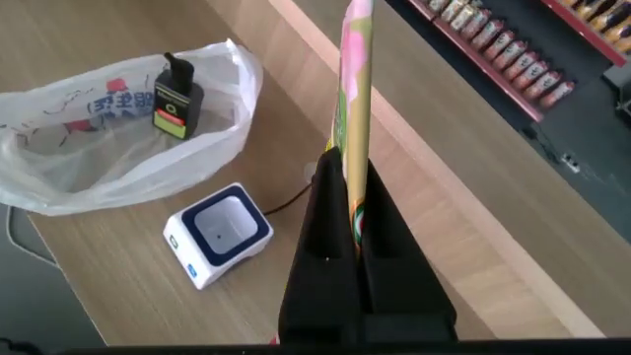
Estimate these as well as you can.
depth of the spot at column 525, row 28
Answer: 1674 millimetres.
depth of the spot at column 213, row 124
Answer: 561 millimetres.
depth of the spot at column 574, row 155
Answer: 2730 millimetres.
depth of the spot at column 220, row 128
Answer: 559 millimetres.
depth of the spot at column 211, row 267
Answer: 392 millimetres.
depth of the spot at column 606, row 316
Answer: 275 millimetres.
